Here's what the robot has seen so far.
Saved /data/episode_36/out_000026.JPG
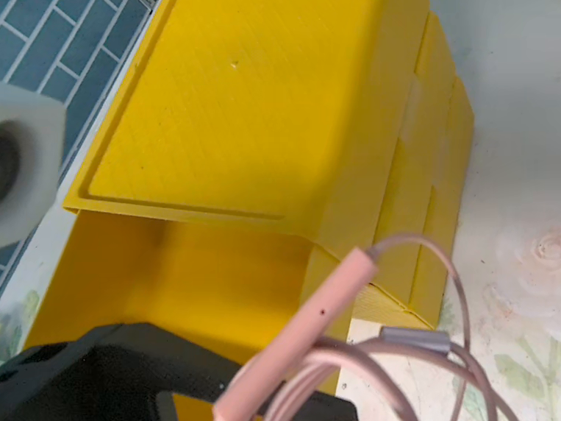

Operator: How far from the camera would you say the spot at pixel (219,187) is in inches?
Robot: 11.7
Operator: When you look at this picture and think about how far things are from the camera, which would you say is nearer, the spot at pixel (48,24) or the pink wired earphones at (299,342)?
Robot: pink wired earphones at (299,342)
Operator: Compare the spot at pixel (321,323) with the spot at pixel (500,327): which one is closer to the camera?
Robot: spot at pixel (321,323)
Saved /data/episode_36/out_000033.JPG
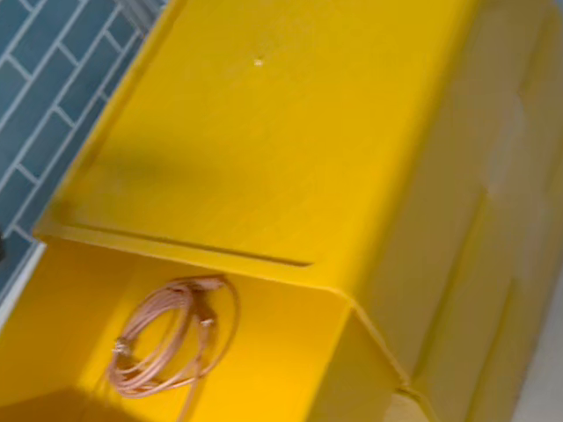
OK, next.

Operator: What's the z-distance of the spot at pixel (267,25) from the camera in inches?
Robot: 11.8
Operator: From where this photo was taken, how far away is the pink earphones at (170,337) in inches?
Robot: 12.1
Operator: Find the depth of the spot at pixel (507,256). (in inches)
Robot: 12.2
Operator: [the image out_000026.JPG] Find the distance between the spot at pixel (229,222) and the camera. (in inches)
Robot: 11.0
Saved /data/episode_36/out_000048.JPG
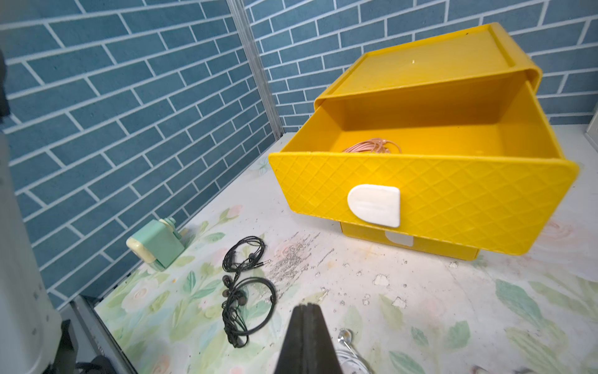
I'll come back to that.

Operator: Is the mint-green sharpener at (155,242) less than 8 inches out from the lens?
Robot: No
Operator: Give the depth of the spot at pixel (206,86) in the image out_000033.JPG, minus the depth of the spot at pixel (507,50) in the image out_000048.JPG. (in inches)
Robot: 4.0
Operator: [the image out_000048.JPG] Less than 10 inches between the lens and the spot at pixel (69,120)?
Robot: No
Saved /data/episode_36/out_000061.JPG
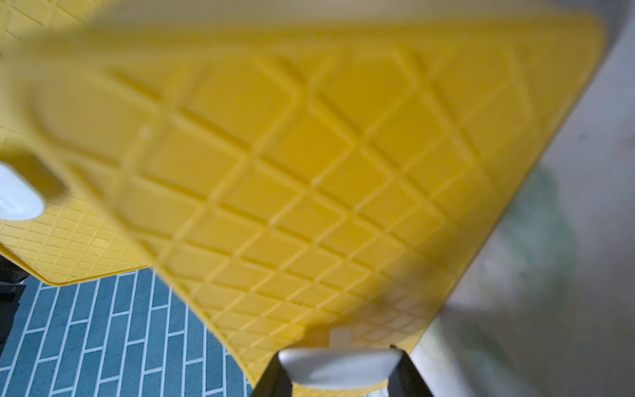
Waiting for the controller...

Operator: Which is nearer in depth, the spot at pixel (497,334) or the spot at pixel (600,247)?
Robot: spot at pixel (600,247)
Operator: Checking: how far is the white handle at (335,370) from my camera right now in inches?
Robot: 3.1
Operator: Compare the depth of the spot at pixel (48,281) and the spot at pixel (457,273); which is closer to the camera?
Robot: spot at pixel (457,273)
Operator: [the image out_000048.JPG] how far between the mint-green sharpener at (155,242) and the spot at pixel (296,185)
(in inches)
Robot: 14.6
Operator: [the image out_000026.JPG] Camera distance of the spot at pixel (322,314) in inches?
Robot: 4.2
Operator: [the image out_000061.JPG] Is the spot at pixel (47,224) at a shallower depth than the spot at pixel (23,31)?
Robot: No
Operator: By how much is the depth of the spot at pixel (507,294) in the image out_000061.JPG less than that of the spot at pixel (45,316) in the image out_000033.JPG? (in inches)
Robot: 9.3
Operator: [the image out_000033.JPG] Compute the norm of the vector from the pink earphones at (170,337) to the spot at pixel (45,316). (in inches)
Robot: 2.6
